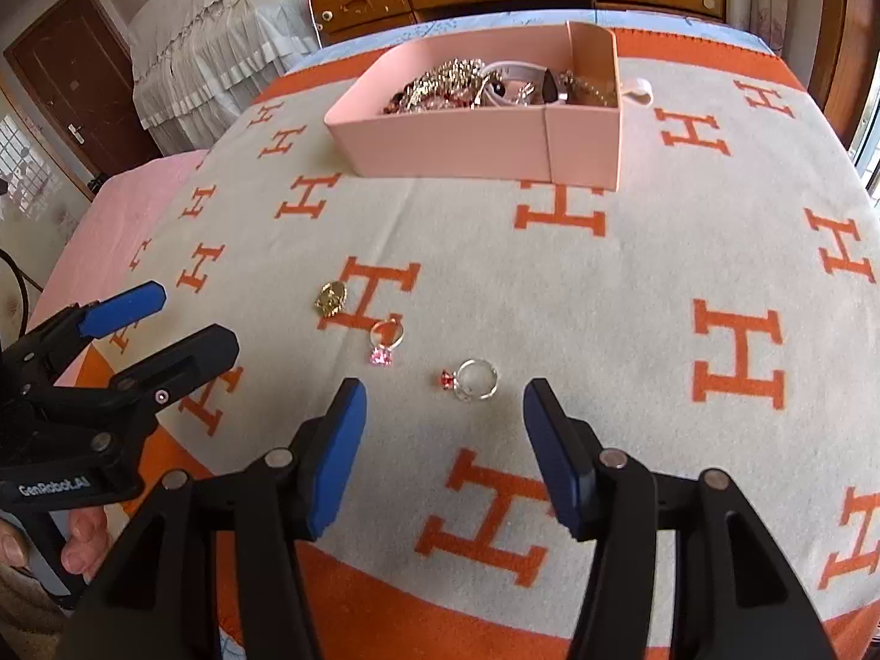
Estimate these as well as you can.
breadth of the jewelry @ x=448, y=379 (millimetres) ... 23
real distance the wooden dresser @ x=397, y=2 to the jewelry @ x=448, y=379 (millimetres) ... 1085
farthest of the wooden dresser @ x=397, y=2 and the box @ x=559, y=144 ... wooden dresser
